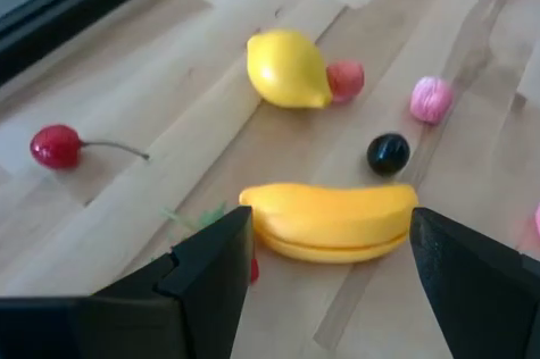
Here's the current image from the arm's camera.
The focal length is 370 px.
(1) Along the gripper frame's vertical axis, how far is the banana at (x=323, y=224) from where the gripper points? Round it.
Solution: down 3 centimeters
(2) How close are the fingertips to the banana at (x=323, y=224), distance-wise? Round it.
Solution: 6 centimeters
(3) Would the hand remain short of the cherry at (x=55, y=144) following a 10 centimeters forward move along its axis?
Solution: no
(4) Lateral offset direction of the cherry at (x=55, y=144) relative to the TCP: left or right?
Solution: left
